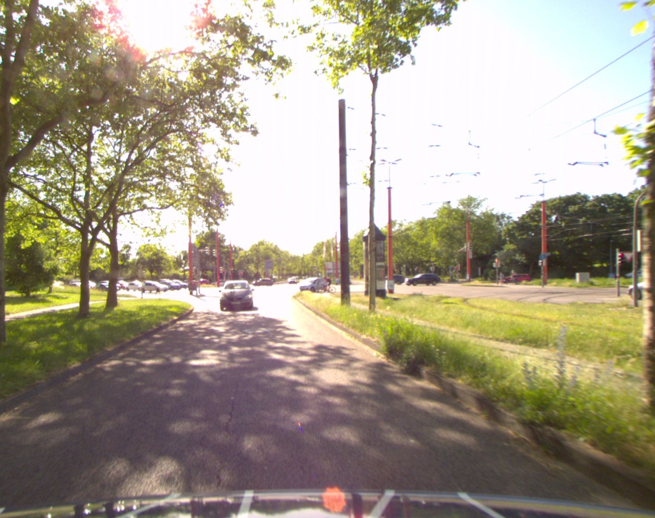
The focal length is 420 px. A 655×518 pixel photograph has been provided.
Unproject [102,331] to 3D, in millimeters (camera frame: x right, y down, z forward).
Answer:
(-6913, 2199, 11566)

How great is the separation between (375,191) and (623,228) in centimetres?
6910

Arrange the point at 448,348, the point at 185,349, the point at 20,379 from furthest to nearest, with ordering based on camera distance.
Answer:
the point at 185,349 > the point at 448,348 > the point at 20,379

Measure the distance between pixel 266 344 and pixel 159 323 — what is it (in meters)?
5.29

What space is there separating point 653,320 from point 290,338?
861 cm

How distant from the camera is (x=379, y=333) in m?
9.66

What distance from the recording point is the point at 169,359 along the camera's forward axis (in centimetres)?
848

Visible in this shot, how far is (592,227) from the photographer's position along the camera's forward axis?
71.3 metres

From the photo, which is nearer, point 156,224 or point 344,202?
point 344,202

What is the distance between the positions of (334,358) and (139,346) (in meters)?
5.21

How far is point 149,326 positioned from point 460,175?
12.4 meters

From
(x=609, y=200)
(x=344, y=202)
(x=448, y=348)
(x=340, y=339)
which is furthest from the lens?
(x=609, y=200)

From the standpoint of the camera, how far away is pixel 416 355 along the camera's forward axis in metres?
7.52

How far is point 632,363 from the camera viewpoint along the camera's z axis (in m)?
7.42

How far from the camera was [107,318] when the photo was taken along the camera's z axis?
633 inches

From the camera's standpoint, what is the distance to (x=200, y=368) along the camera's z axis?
7.60 meters

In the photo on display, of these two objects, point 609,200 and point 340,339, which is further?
point 609,200

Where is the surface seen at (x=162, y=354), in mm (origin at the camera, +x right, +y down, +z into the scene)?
(-3868, 2219, 9042)

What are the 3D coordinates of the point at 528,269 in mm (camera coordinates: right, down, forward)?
(33114, 2162, 78982)

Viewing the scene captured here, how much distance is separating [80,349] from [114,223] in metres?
20.4

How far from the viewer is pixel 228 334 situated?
1238 cm

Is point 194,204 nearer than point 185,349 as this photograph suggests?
No

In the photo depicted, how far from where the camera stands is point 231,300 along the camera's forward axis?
2152cm
